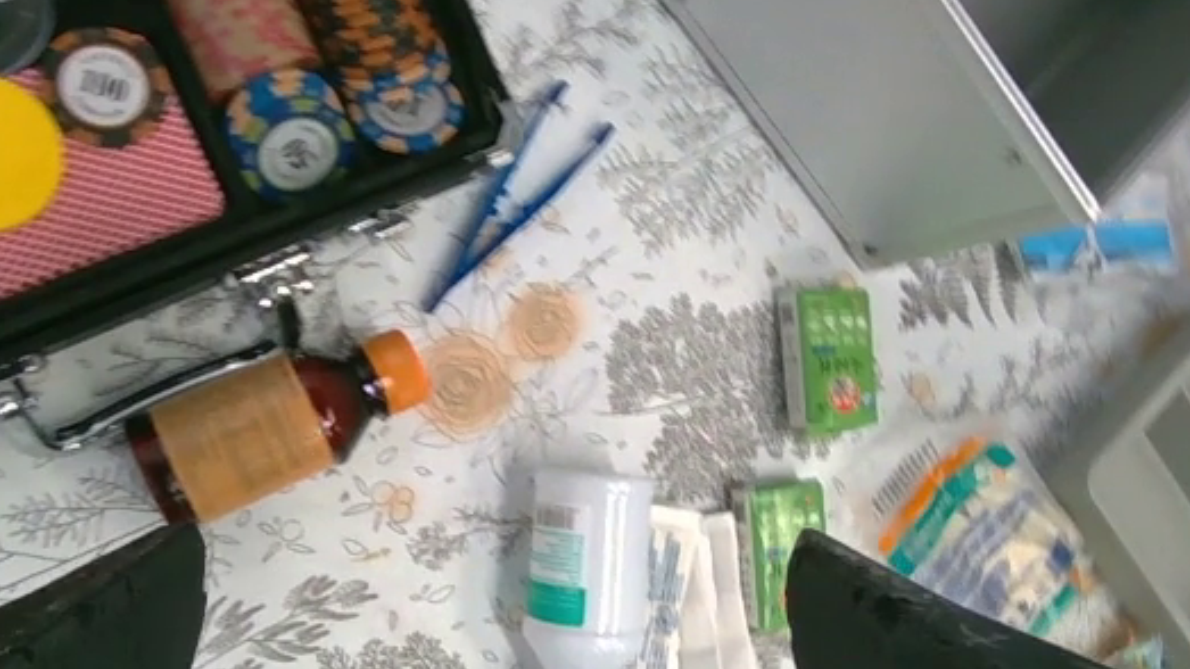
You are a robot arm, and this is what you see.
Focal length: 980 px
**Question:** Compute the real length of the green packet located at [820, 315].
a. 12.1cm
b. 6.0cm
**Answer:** b

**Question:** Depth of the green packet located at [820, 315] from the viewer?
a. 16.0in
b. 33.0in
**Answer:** a

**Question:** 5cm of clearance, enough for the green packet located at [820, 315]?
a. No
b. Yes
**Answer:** b

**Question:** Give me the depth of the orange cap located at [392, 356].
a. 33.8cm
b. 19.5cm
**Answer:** a

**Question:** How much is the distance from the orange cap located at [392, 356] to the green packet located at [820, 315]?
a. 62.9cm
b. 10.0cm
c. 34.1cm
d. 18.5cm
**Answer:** d

